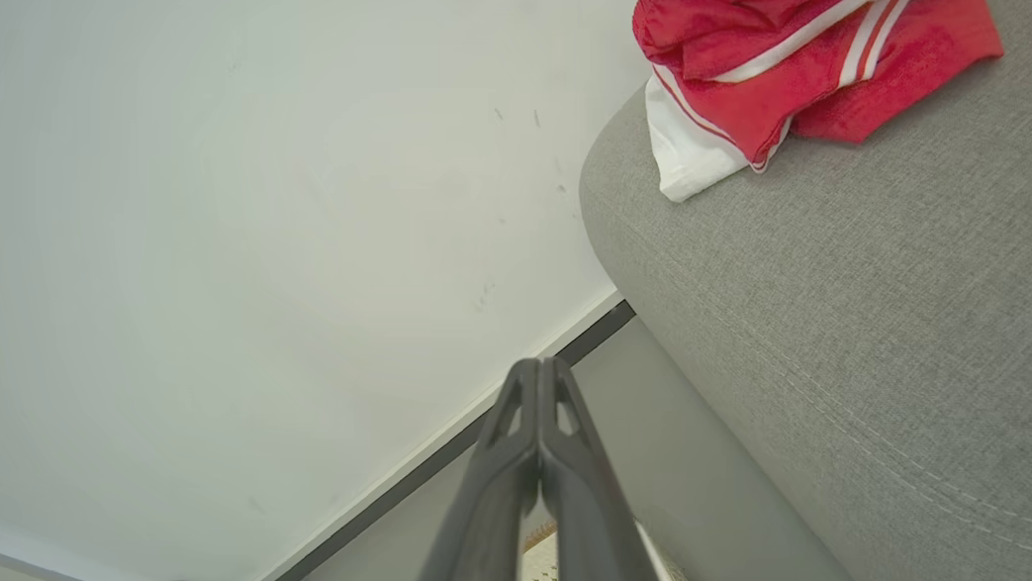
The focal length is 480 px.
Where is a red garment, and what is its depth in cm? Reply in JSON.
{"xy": [920, 34], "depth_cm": 20.9}
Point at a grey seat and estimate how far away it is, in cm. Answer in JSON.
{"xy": [911, 296], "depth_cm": 19.1}
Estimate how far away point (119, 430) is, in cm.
71.8
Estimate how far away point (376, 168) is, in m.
0.60
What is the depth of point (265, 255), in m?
0.63
